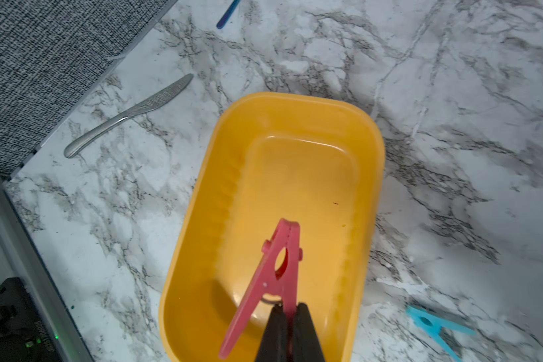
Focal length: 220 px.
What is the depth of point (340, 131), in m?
0.234
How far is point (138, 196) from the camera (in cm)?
30.1
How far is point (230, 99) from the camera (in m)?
0.307
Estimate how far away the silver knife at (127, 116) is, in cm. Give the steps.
True span: about 22.0 cm
Endpoints: (64, 153), (190, 80)
Apparent span = sqrt((190 - 64)^2 + (153 - 80)^2) = 146 px
Depth = focal length * true span / apparent span = 220 * 22.0 / 146 = 33.2 cm
